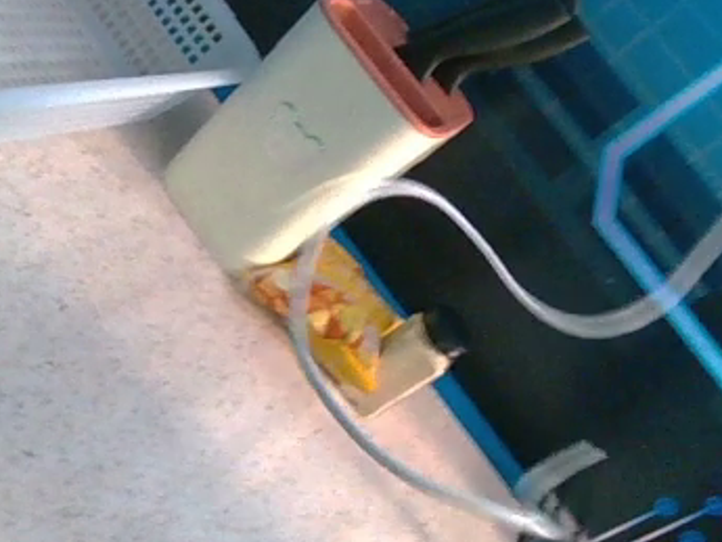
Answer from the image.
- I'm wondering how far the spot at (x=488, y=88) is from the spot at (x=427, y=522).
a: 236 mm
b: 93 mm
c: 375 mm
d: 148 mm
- c
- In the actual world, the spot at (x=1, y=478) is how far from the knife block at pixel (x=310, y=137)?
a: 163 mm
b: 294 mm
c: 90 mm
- b
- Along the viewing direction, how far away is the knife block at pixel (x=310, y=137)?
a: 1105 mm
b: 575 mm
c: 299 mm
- b
